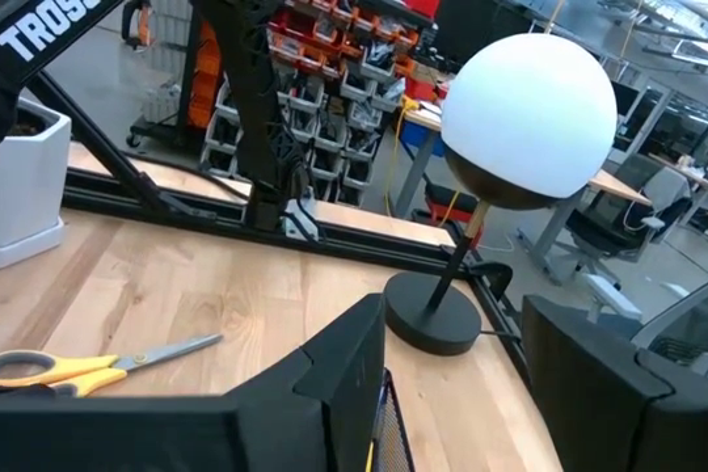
Which way to the yellow-handled scissors @ <74, 375> from the tool tip, left or right?
left

For this image, determine the depth of the yellow-handled scissors @ <74, 375>. In cm, please. Just the number.
35.1

Seen from my wrist camera, is the yellow-handled scissors @ <74, 375> above or below my line, and how far, in cm?
17.6 down

